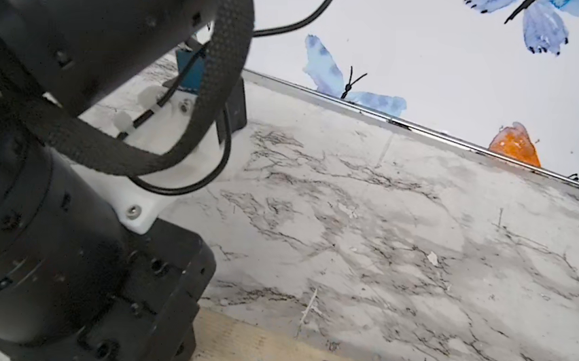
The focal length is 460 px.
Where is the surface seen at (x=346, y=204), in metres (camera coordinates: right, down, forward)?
(0.053, 0.021, 0.410)

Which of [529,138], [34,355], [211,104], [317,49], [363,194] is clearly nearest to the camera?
[211,104]

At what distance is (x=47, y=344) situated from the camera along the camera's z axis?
154 mm

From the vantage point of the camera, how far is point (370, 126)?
0.495 metres

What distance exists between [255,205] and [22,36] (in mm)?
309

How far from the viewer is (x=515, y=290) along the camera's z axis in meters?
0.354

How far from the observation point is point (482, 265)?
0.370 m

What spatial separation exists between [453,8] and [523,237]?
221mm

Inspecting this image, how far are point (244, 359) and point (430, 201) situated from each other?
0.237 m

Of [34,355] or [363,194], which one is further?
[363,194]

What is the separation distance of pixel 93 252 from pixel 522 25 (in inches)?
17.18

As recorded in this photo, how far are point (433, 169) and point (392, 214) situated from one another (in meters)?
0.081

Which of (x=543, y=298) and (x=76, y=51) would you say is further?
(x=543, y=298)

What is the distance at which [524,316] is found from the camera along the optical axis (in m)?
0.336

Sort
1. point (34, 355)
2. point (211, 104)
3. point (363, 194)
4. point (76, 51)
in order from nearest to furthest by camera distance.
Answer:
1. point (76, 51)
2. point (211, 104)
3. point (34, 355)
4. point (363, 194)

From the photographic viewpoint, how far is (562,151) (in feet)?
1.559

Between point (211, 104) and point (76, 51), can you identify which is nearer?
point (76, 51)

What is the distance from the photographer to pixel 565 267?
0.373 meters

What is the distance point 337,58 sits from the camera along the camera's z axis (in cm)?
53.8

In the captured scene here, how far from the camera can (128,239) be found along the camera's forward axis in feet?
0.541

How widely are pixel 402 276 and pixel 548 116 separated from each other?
0.813ft

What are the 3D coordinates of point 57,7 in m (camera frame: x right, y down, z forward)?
(-0.047, -0.033, 0.097)

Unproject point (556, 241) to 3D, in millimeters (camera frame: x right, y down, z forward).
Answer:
(238, 51, 392)
